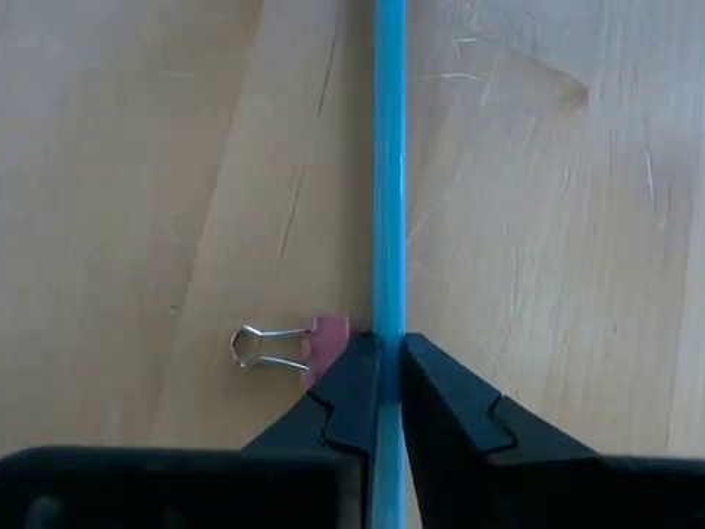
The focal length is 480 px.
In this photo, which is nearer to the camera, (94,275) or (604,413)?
(94,275)

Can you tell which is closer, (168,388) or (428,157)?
(168,388)

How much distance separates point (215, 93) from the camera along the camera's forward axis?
9.8 cm

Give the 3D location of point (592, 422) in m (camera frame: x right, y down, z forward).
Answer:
(0.062, 0.041, 0.124)

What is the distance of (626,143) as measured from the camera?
5.28 inches

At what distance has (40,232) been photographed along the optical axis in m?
0.085

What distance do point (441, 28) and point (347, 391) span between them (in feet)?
0.301

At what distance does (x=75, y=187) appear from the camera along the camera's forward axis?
0.088 metres

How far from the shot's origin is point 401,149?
111 mm

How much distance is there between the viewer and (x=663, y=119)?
14.0 cm

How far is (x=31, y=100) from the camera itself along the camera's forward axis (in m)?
0.086

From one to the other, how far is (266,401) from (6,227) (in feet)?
0.192

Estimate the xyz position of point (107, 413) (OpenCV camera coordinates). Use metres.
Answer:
(-0.046, 0.028, 0.087)

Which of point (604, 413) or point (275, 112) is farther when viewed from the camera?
point (604, 413)

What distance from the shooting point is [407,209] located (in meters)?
0.110

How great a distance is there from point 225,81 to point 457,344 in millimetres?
78

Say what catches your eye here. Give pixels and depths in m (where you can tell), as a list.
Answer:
- blue pencil (389, 175)
- pink binder clip (291, 348): 0.099 m

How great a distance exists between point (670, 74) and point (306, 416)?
148 mm
